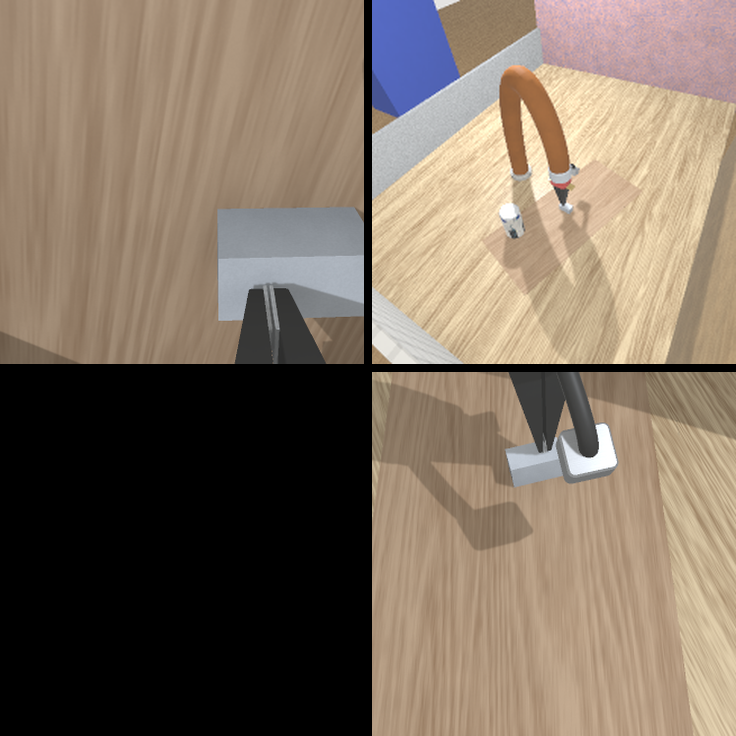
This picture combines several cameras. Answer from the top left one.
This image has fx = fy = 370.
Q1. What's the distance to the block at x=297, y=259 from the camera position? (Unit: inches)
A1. 3.9 inches

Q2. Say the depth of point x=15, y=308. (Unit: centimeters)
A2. 14.9 centimeters

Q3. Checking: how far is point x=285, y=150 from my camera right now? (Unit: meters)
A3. 0.110 meters

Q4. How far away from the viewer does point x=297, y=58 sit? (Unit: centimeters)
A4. 9.6 centimeters

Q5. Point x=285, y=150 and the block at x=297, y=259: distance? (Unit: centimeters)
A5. 3.2 centimeters

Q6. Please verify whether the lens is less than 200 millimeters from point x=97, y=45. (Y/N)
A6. Y

